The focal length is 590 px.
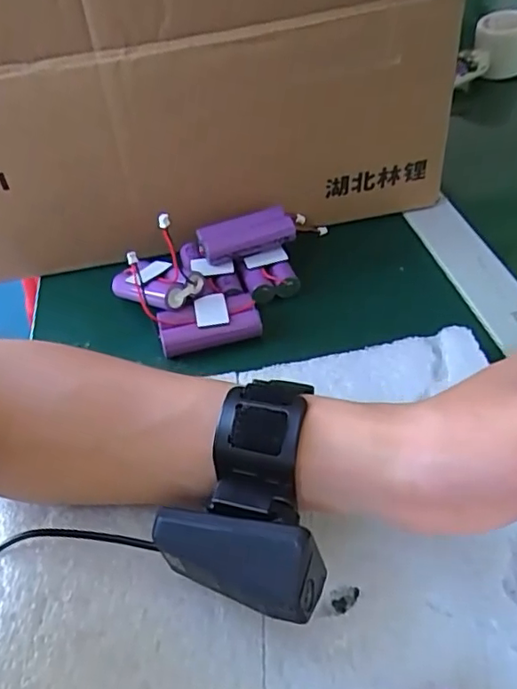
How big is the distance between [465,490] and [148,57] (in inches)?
11.61

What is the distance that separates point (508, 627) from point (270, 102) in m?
0.332

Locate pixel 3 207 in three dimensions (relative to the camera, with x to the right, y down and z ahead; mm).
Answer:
(-179, -97, 397)

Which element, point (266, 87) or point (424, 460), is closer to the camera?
point (424, 460)

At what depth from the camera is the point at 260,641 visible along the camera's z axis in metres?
0.252

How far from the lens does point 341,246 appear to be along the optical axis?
0.471 metres

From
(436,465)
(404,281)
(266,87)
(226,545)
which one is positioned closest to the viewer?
(436,465)

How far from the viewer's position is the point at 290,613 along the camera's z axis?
22.8 centimetres

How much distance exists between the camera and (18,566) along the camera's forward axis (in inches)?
10.90

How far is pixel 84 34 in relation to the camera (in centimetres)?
32.7

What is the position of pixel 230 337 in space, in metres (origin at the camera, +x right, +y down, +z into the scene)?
(-0.019, -0.005, 0.385)

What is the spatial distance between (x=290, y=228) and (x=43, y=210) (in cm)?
17.6

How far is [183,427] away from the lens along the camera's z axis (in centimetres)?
26.1

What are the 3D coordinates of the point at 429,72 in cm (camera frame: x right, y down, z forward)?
(11.2, -17.9, 39.0)

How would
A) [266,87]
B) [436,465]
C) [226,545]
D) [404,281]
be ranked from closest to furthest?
[436,465] → [226,545] → [266,87] → [404,281]

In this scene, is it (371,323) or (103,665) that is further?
(371,323)

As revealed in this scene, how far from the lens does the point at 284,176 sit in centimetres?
45.0

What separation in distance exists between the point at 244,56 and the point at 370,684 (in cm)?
34.2

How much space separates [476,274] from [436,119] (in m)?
0.114

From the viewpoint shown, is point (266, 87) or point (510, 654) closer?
point (510, 654)

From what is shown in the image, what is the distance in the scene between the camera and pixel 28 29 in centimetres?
31.8

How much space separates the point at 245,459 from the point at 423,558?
100mm

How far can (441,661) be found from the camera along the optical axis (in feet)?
0.809
